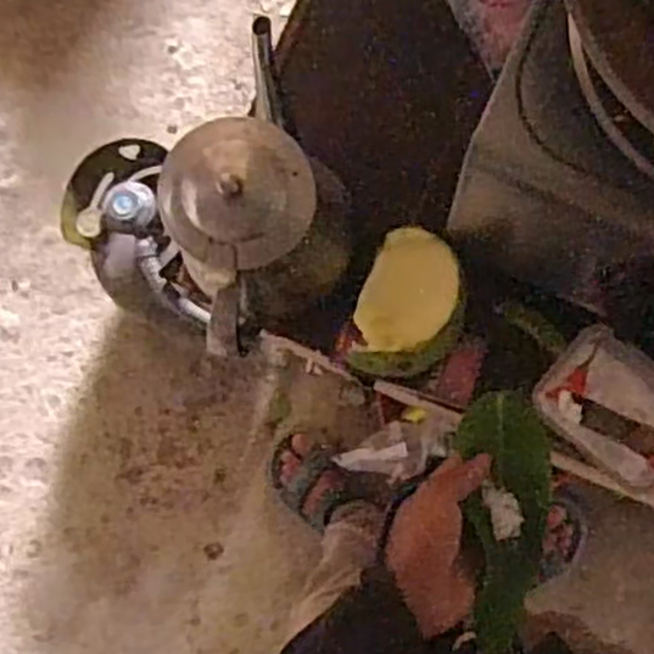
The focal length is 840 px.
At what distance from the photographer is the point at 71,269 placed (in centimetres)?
148.3

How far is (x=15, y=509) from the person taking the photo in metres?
1.487

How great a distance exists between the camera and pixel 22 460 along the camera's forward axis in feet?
4.876

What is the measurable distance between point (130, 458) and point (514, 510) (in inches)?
40.29

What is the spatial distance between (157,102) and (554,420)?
3.658 ft

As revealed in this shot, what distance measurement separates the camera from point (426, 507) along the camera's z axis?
1.615ft

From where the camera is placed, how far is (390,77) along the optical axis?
661 millimetres

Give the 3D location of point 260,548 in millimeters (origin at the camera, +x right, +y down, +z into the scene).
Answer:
(-99, 362, 1394)

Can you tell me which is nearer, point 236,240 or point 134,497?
point 236,240

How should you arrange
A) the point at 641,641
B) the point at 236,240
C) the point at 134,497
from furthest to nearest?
the point at 134,497, the point at 641,641, the point at 236,240

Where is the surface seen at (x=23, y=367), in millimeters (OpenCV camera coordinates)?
(-474, 71, 1493)

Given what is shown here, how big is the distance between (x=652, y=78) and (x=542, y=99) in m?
0.071

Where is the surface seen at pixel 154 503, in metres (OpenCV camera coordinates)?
(-0.270, 0.294, 1.451)

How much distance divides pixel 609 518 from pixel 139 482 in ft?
2.515

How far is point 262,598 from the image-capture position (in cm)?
138.3

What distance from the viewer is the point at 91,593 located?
4.803 ft

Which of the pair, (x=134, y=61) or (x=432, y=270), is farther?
(x=134, y=61)

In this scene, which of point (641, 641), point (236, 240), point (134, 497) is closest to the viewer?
point (236, 240)

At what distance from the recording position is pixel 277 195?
1.695ft

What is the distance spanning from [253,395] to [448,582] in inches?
37.23

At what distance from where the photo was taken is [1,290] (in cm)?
151.8

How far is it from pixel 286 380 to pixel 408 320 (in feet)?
2.806
